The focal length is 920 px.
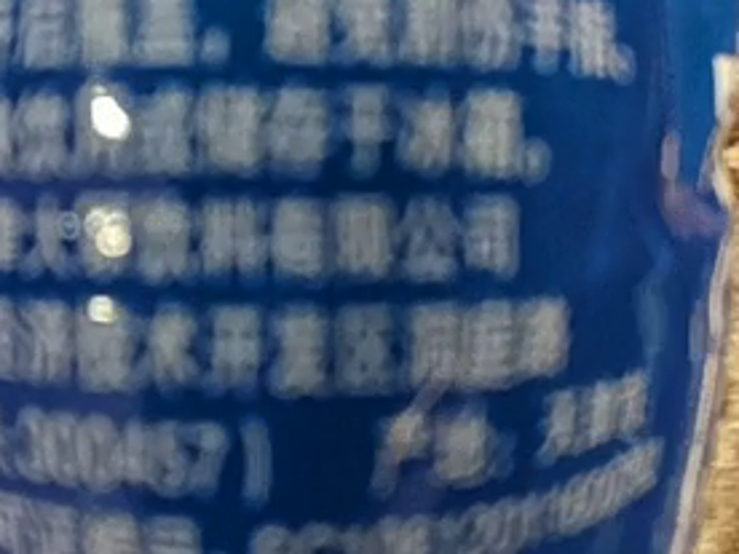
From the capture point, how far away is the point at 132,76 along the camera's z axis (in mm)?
45

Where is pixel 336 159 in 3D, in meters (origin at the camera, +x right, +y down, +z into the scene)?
(-0.002, -0.006, 0.047)

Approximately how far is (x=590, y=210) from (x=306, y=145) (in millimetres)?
19

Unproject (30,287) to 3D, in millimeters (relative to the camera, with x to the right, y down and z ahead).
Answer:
(-18, 1, 48)

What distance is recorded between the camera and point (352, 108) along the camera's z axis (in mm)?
47

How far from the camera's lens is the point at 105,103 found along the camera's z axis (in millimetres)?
46

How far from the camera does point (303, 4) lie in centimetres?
4.5

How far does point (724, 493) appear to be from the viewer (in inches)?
10.04

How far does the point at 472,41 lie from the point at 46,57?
2.3cm

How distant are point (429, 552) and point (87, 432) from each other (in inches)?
0.84

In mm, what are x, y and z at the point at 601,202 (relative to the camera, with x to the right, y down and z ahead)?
(14, -4, 55)

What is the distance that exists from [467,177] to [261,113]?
0.039 ft

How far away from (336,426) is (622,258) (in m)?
0.02

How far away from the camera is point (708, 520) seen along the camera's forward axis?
25.3cm

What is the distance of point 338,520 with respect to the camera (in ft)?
0.17

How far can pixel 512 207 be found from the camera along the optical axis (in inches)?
2.04

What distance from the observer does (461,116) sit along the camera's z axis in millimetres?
49
